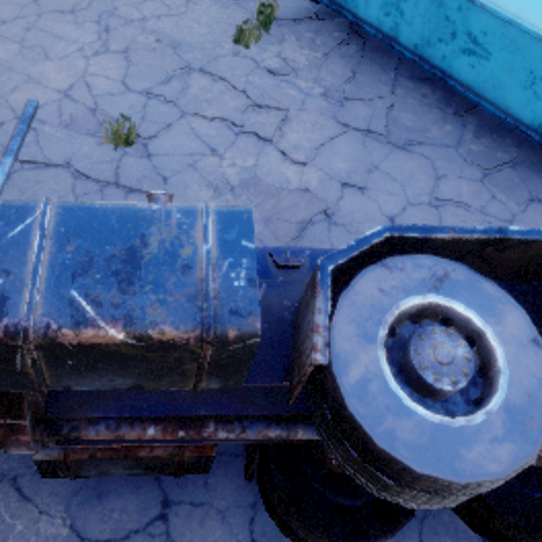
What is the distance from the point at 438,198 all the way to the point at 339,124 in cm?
177

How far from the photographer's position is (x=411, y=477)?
3521 millimetres

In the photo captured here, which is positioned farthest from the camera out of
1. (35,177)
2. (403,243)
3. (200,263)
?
(35,177)

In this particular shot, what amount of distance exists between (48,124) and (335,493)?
566cm

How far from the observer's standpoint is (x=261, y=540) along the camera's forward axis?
19.0ft

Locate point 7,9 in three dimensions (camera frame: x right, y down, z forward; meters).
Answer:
(-4.27, -4.23, 9.82)

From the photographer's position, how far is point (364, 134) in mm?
9162

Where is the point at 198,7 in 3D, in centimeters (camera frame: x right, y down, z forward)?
(-125, -450, 1049)

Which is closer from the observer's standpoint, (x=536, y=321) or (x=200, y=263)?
(x=200, y=263)

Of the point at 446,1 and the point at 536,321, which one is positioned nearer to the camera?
the point at 536,321

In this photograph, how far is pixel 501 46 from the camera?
823cm

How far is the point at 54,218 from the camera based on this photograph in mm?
3486

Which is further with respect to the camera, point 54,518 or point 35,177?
point 35,177

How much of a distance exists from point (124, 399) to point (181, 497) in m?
1.58

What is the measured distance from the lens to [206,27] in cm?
1021

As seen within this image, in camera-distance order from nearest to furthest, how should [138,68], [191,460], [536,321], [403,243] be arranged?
[403,243], [536,321], [191,460], [138,68]

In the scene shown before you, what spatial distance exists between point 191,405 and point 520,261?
2.44 metres

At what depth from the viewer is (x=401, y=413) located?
3591mm

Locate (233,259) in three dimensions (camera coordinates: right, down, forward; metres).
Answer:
(-0.21, -0.09, 3.56)

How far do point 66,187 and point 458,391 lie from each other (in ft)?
17.8

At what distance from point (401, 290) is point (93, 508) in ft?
11.0

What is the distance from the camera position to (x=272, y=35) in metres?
10.4

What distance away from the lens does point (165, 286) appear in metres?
3.42
